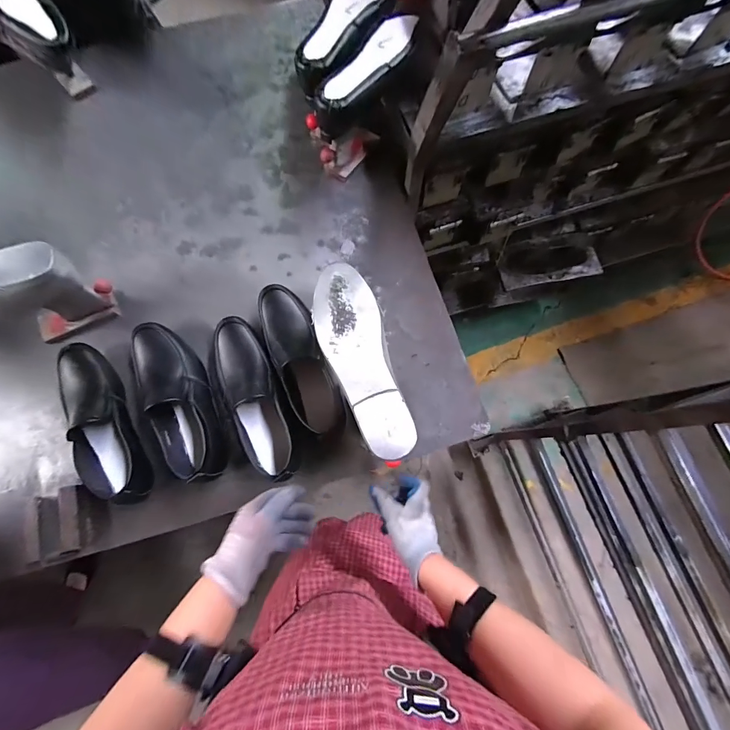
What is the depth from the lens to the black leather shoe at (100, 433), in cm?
61.1
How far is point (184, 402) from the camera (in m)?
0.579
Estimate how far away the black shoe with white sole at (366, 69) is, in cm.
66.9
